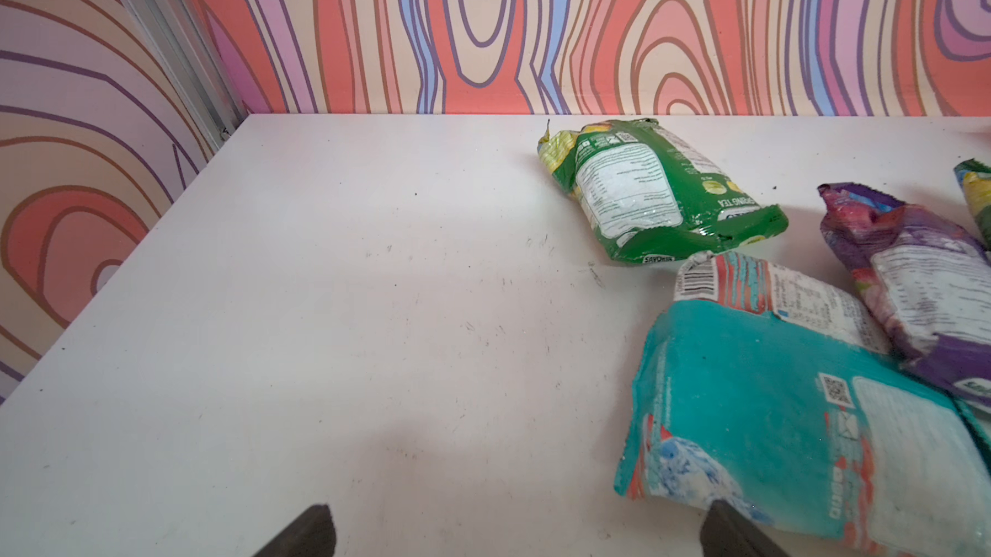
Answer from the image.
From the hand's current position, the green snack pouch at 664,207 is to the right.
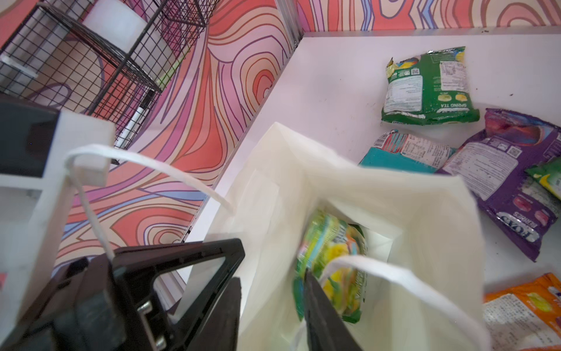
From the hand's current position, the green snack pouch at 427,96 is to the right.
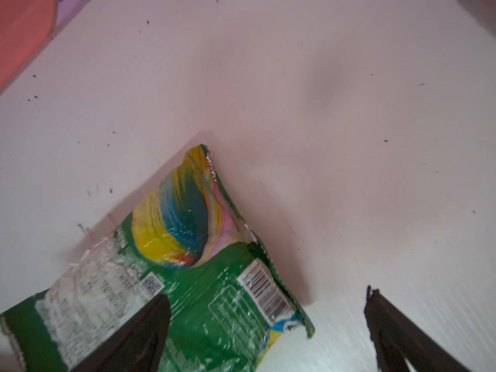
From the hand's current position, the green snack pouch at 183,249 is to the left.
